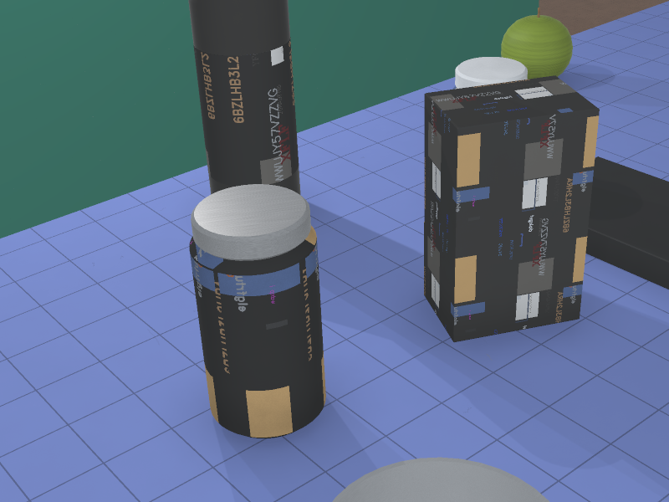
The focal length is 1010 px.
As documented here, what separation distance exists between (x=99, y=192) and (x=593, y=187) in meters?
0.671

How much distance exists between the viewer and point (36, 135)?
3.869 feet

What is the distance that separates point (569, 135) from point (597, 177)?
0.737 ft

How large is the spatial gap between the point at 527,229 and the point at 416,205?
215mm

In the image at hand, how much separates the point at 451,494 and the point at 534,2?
1.276m

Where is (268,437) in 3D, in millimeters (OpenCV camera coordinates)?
(-39, 110, 597)

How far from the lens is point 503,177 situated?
2.061 ft

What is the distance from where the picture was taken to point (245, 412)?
1.934 ft

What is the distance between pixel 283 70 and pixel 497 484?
0.387 m

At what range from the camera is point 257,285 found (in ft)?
1.787

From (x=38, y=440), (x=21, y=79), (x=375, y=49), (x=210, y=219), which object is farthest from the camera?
(x=375, y=49)

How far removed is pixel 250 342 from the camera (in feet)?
1.848

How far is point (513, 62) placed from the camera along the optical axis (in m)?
0.810

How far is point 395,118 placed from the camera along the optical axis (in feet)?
3.362

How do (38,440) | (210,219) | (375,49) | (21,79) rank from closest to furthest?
(210,219)
(38,440)
(21,79)
(375,49)

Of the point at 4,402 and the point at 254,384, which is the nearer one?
the point at 254,384

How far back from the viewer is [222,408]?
599mm

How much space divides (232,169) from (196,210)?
0.813 ft

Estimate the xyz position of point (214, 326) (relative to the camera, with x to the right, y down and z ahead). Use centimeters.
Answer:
(-6.8, 4.3, 56.8)

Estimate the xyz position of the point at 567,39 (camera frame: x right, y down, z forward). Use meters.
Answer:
(0.245, -0.222, 1.058)

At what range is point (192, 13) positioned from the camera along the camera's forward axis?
76.2cm

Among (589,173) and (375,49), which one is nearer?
(589,173)

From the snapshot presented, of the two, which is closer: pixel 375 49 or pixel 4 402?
pixel 4 402
